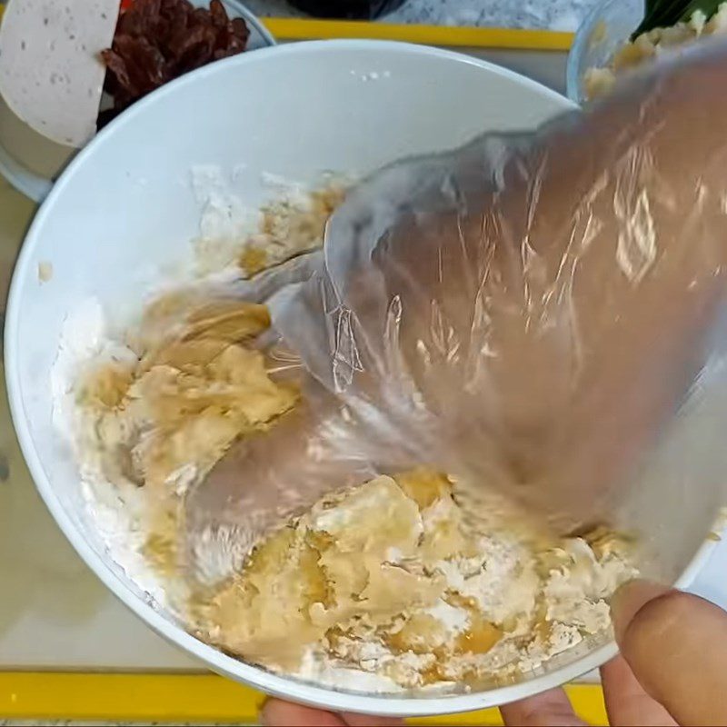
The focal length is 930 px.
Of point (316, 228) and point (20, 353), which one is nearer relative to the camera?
point (20, 353)

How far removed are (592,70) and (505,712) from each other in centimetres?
39

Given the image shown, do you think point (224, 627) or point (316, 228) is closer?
point (224, 627)

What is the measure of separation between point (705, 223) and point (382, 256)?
0.43 feet

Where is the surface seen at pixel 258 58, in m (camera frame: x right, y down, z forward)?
(-0.06, -0.17, 0.52)

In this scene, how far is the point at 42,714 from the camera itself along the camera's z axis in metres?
0.55

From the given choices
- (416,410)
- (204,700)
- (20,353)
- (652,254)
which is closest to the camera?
(652,254)

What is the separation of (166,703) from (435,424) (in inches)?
11.1

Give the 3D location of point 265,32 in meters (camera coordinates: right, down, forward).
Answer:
(-0.06, -0.22, 0.62)

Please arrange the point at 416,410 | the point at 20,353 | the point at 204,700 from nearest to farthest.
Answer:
the point at 416,410 → the point at 20,353 → the point at 204,700

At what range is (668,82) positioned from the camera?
0.34 m

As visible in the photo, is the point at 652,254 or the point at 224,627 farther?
the point at 224,627

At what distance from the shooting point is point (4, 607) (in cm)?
55

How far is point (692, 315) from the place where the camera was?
34cm

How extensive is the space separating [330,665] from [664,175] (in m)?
0.29

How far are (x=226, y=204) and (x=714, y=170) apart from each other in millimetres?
341

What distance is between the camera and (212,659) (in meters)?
0.43

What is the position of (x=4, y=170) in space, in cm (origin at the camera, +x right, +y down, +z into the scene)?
(-22, -12, 58)

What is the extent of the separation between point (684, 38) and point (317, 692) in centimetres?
36

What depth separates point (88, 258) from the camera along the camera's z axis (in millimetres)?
524

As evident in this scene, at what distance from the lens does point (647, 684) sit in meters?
0.36

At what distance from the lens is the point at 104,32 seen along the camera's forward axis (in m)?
0.56

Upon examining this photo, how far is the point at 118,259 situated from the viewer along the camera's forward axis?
0.55 metres
